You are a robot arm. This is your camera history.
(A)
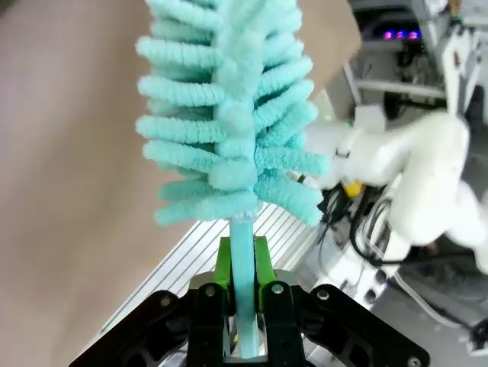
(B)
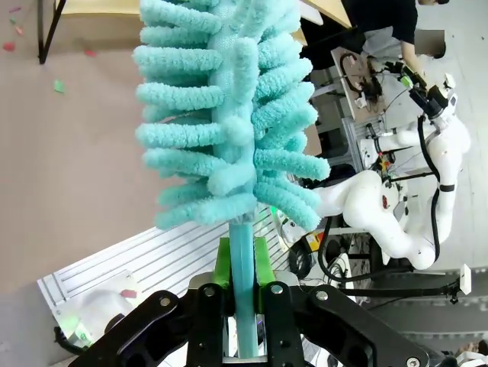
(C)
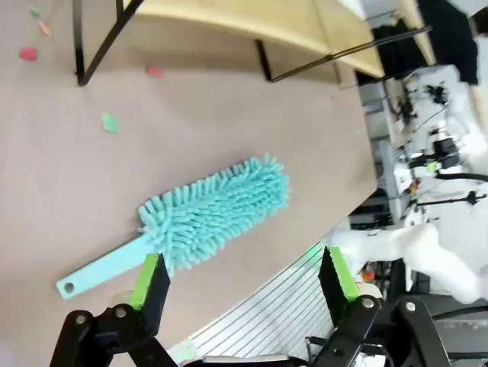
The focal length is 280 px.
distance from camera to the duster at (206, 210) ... 42 centimetres
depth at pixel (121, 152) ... 34 centimetres
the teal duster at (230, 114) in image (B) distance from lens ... 9 centimetres
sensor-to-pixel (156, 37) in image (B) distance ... 8 centimetres
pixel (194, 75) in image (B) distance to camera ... 9 centimetres
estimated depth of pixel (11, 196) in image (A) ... 26 centimetres
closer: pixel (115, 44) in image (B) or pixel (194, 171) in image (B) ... pixel (194, 171) in image (B)
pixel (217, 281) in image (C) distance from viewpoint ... 44 centimetres
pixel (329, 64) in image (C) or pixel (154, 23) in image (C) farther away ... pixel (329, 64) in image (C)
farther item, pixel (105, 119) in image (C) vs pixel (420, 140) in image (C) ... pixel (420, 140) in image (C)
